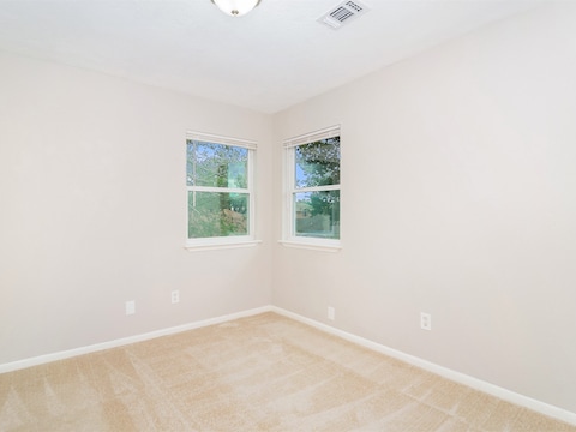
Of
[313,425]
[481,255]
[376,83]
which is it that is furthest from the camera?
[376,83]

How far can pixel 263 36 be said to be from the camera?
89.2 inches

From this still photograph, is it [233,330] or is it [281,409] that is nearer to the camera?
[281,409]

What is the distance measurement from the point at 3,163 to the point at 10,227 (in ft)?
1.57

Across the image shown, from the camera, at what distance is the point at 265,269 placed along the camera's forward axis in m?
3.98

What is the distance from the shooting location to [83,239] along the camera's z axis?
2.76 meters

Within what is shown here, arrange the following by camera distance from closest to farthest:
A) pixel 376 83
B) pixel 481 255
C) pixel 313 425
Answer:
1. pixel 313 425
2. pixel 481 255
3. pixel 376 83

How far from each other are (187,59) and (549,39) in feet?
7.95

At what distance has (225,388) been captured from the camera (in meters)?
2.21

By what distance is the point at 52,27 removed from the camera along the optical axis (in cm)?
214

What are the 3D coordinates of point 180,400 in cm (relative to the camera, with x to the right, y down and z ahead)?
(-68, 117, 207)

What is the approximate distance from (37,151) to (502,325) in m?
3.59

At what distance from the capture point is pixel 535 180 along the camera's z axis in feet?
6.43

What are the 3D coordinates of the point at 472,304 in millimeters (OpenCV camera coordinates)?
(1267, 607, 2247)

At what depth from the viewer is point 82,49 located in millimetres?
2426

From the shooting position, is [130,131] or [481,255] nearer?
[481,255]

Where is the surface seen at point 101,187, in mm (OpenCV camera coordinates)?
(-1629, -246, 2842)

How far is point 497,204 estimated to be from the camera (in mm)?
2122

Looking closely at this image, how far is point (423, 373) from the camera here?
239 cm

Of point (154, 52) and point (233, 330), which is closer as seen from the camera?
point (154, 52)

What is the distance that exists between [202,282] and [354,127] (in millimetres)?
2196

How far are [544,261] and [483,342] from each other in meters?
0.67

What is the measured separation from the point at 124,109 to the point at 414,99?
8.22ft
